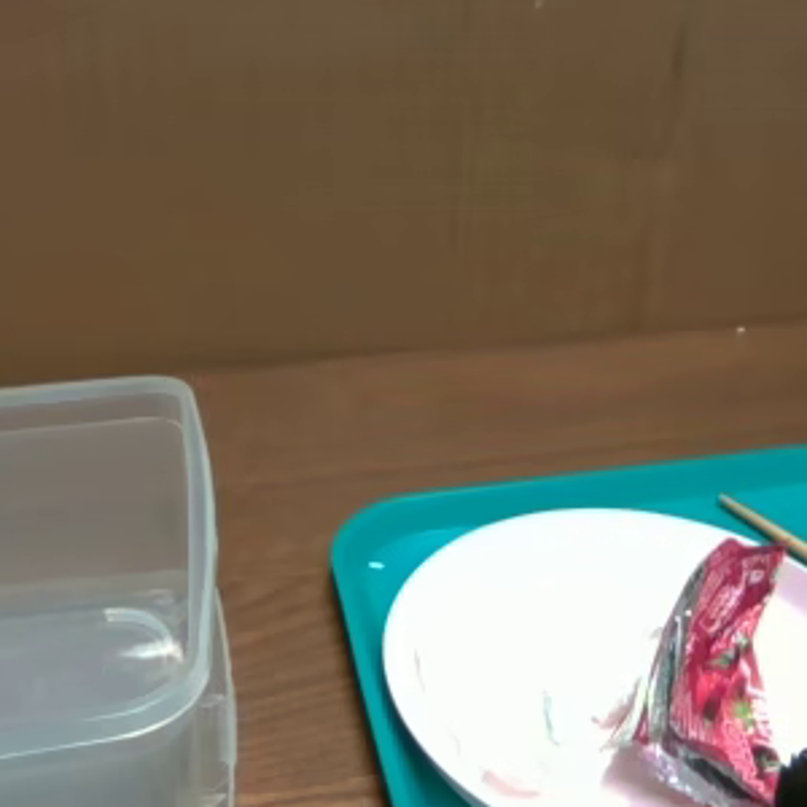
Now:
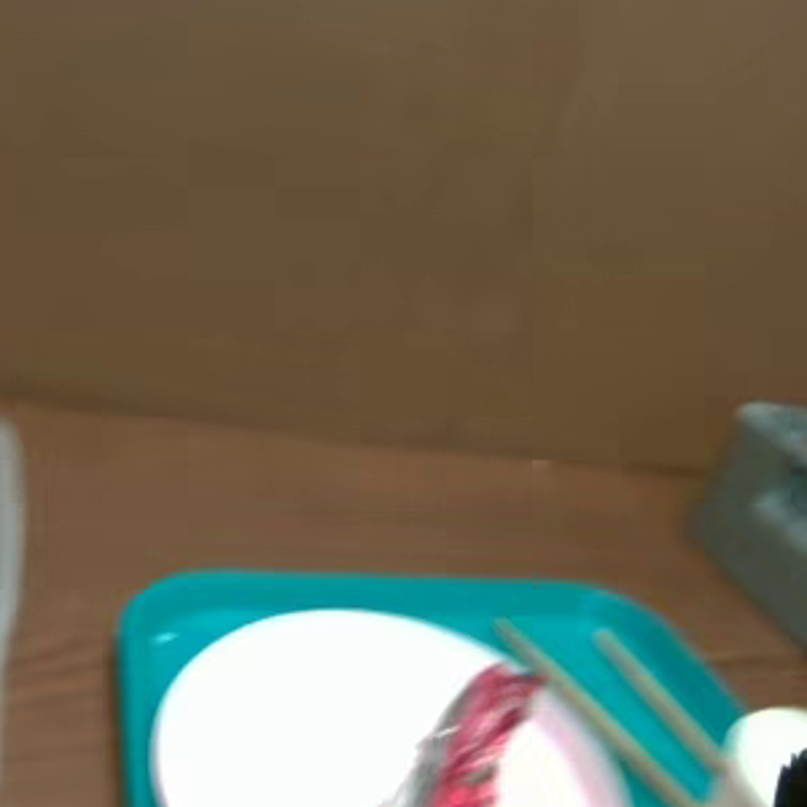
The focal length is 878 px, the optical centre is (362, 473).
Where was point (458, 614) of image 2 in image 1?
[675, 498]
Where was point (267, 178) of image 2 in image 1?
[395, 88]
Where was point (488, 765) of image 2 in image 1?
[737, 644]
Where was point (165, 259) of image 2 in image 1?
[310, 197]
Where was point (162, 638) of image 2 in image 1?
[373, 566]
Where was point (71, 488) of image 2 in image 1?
[263, 439]
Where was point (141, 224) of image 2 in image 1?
[280, 167]
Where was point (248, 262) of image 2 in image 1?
[392, 181]
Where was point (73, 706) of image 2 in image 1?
[301, 640]
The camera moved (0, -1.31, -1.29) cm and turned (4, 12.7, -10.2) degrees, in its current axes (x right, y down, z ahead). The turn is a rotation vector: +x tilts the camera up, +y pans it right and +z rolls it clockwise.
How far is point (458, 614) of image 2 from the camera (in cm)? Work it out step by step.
In image 1: (675, 498)
Lens distortion: small
With the camera's turn undone = (675, 498) rotated by (-4, -12.7, 10.2) degrees = (457, 593)
Disparity in y = 593 − 614 = -21 px
Pixels from centre = 593 − 473 = 120 px
Depth = (focal length × move down − pixels from centre × move ahead) / disparity = (878 × (-1.31) − 120 × (-1.29)) / (-21) = (-1150.18 − (-154.8)) / (-21) = -995.38 / (-21) = 47.4 cm
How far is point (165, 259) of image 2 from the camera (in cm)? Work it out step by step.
In image 1: (310, 197)
Lens distortion: small
With the camera's turn undone = (310, 197) rotated by (-4, -12.7, 10.2) degrees = (159, 233)
Disparity in y = 233 − 259 = -26 px
Pixels from centre = 233 − 473 = -240 px
Depth = (focal length × move down − pixels from centre × move ahead) / disparity = (878 × (-1.31) − (-240) × (-1.29)) / (-26) = (-1150.18 − 309.6) / (-26) = -1459.78 / (-26) = 56.1 cm
